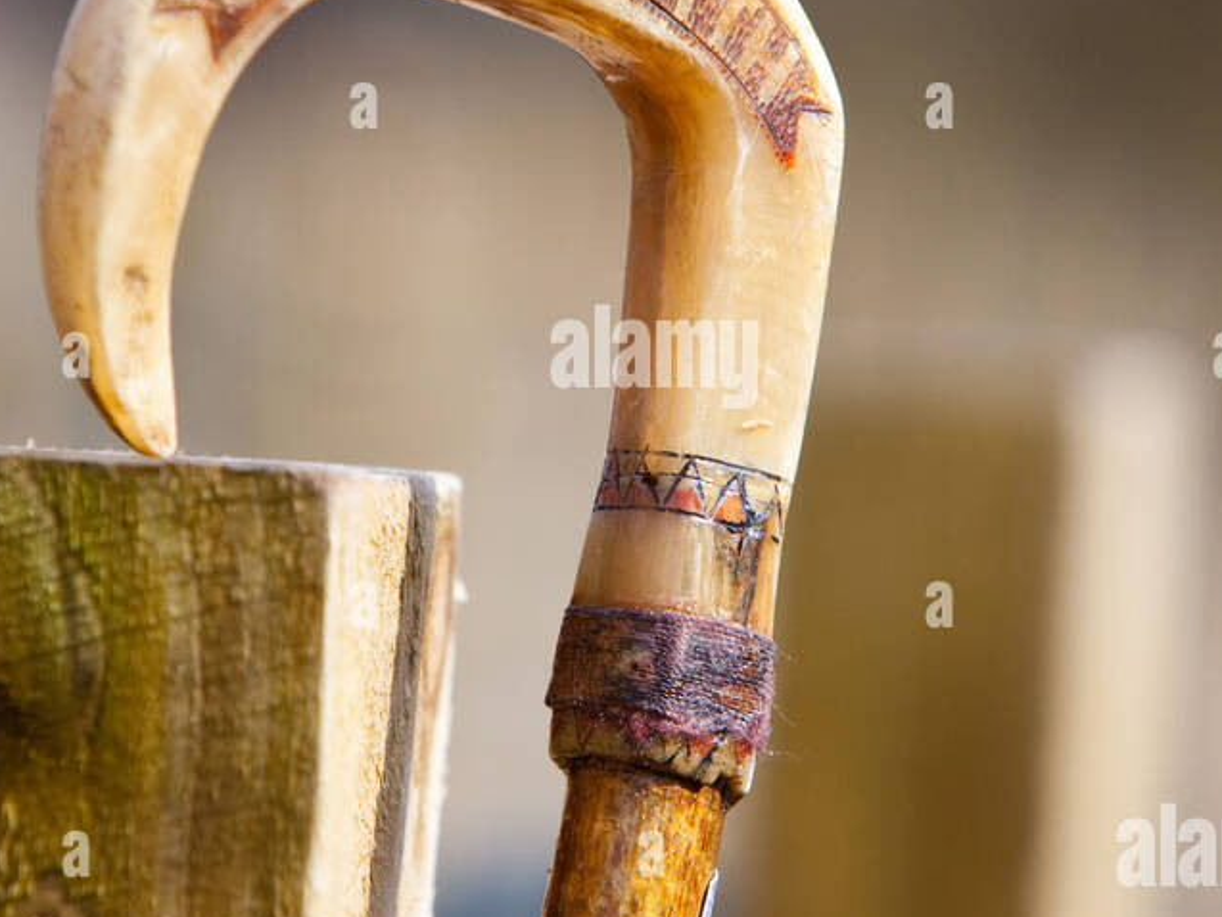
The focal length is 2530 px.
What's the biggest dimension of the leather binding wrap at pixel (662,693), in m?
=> 0.030 meters
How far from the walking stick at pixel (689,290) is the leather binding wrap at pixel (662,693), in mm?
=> 56 millimeters
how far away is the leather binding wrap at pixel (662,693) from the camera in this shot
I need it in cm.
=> 33.9 centimeters
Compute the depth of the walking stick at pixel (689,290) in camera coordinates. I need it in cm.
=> 34.9 centimeters
